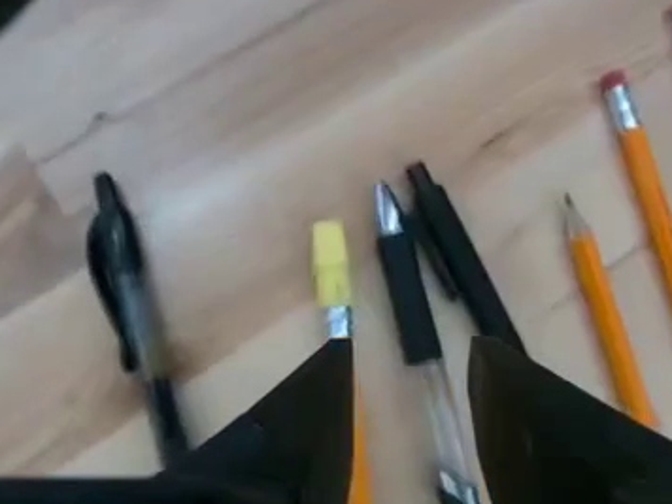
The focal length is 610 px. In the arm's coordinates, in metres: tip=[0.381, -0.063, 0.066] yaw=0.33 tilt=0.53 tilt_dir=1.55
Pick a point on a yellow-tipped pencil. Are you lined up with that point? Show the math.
Yellow-tipped pencil: at (333, 268)
Where the gripper would land: (351, 359)
Offset right in the picture ≈ -0.007 m
Offset up in the picture ≈ 0.026 m
Picture right, in the arm's axes = (cos(yaw), sin(yaw)) = (cos(0.33), sin(0.33)) = (0.946, 0.324)
Picture up, in the arm's axes = (-sin(yaw), cos(yaw)) = (-0.324, 0.946)
Move = offset right × picture right + offset up × picture up = -0.007 × (0.946, 0.324) + 0.026 × (-0.324, 0.946) = (-0.015, 0.022) m
Goal = tip + move = (0.381, -0.063) + (-0.015, 0.022) = (0.366, -0.041) m
Length of the move = √((-0.015)² + 0.022²) = 0.027 m
Lined up (within 0.02 m)? 0.027 ≥ 0.02, so no
